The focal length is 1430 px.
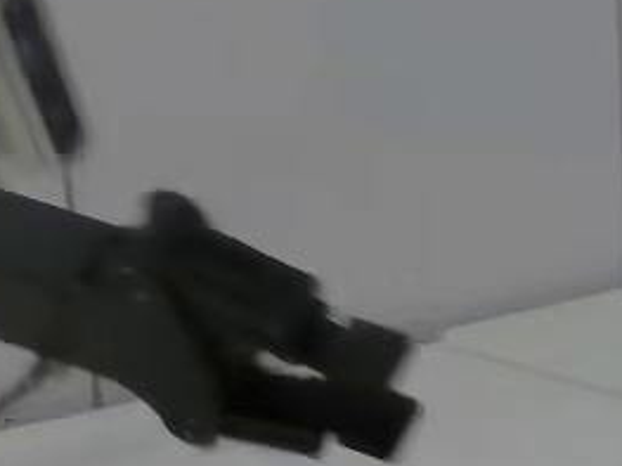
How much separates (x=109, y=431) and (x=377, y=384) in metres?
0.36

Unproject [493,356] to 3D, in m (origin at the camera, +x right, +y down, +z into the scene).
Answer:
(0.109, 0.073, 0.848)

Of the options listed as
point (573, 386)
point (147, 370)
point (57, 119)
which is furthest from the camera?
point (573, 386)

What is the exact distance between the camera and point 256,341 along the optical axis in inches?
16.78

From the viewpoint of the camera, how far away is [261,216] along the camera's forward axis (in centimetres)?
87.1

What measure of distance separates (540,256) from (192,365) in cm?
57.8

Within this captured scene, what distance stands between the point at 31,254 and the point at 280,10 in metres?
0.44

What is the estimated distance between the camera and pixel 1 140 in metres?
0.54

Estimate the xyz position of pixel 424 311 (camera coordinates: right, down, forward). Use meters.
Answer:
(0.074, 0.051, 0.932)

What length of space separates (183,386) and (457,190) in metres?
0.53

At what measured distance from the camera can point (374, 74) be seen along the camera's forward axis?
0.89 m

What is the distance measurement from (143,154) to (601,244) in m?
0.34

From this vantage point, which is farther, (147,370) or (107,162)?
(107,162)

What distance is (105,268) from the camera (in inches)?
17.07

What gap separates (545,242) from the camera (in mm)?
970

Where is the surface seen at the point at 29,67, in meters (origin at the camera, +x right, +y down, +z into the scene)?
(-0.100, -0.059, 0.525)

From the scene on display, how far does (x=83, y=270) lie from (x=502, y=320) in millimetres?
541

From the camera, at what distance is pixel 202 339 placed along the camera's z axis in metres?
0.43

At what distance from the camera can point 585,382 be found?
773mm

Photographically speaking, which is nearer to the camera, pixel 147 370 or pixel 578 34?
pixel 147 370

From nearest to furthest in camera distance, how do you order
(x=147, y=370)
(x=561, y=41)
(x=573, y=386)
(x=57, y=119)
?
(x=147, y=370) → (x=57, y=119) → (x=573, y=386) → (x=561, y=41)

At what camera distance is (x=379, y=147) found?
902 mm
